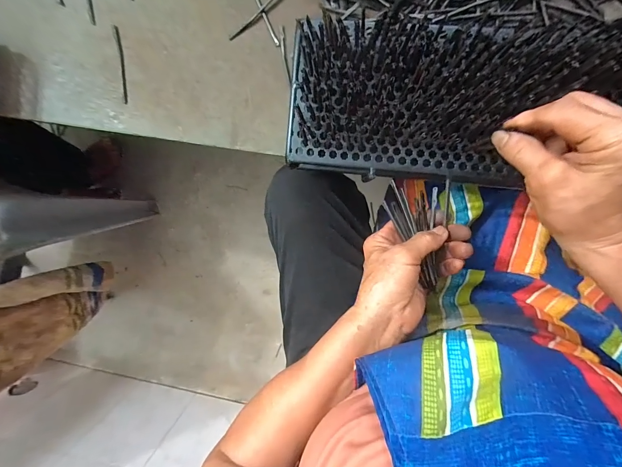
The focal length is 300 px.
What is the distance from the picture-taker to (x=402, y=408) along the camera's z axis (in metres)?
0.202

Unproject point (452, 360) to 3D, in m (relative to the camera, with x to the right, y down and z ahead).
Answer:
(0.104, 0.093, 0.220)

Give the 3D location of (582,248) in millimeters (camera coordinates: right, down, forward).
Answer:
(198, 11, 218)

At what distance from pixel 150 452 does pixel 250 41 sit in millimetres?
1040

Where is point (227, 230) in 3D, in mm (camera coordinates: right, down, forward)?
(-274, -11, 980)

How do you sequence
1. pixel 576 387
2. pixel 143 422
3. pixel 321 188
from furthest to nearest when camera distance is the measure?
pixel 143 422
pixel 321 188
pixel 576 387

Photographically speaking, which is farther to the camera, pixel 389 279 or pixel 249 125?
pixel 249 125

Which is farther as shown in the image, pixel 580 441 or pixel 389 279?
pixel 389 279

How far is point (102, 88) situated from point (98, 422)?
3.083 feet

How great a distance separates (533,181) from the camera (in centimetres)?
21.6

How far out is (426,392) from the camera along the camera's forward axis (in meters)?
0.207

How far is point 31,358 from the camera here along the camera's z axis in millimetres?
612

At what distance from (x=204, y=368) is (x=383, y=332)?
3.449 feet

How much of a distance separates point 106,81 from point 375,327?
452mm

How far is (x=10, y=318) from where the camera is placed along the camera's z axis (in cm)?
54.0

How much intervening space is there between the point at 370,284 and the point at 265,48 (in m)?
0.319

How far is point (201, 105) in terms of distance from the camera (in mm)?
395

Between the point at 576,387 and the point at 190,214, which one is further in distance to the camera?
the point at 190,214

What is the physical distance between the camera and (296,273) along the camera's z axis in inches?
15.27

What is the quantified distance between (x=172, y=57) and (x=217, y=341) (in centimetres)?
96.3

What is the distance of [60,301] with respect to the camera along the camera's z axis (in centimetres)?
63.3

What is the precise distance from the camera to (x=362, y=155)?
306 mm

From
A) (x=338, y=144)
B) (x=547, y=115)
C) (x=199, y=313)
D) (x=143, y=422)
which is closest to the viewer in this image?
(x=547, y=115)
